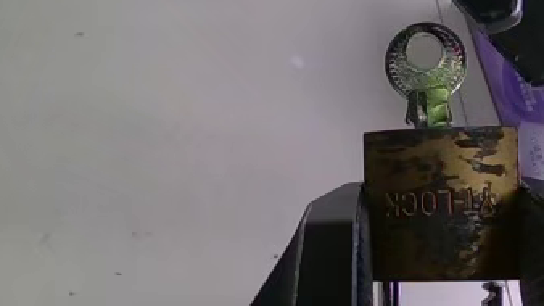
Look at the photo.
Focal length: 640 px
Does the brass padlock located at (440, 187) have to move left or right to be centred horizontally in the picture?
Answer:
left
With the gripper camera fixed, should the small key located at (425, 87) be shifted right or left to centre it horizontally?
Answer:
left
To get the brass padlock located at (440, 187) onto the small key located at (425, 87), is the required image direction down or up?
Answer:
up
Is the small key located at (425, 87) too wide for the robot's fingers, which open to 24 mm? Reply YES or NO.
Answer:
NO
